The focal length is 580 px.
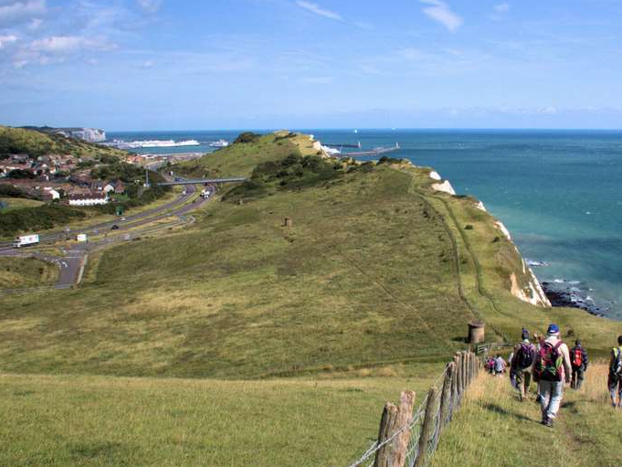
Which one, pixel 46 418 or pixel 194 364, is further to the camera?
pixel 194 364

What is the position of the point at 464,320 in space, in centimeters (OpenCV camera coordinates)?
(1040, 589, 3902)

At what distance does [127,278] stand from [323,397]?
1958 inches

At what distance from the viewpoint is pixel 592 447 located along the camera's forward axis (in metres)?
11.6

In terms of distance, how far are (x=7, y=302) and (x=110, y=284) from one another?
9.68 metres

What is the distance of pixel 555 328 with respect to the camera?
513 inches

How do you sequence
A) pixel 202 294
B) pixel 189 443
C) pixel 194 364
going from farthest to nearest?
pixel 202 294 > pixel 194 364 > pixel 189 443

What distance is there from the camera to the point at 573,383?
1882 centimetres

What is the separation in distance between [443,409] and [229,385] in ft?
47.1

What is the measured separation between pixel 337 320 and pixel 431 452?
31531mm

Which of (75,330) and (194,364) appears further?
(75,330)

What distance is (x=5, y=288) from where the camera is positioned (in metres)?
65.5

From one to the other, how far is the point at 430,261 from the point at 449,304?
12695mm

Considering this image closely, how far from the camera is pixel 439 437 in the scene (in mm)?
11478

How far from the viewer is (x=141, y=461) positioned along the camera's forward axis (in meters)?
12.1

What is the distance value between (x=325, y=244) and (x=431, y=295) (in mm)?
23567

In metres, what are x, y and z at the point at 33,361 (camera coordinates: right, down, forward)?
(-17.15, 7.93, 36.52)

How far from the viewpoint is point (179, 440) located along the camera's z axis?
45.0ft

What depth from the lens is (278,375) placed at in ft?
105

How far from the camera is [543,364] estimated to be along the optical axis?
1305cm

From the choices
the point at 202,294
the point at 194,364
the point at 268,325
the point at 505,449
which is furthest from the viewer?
the point at 202,294

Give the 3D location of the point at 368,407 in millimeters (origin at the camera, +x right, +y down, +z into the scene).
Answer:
(1836, 5527, 18370)

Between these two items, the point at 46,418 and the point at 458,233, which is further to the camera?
the point at 458,233
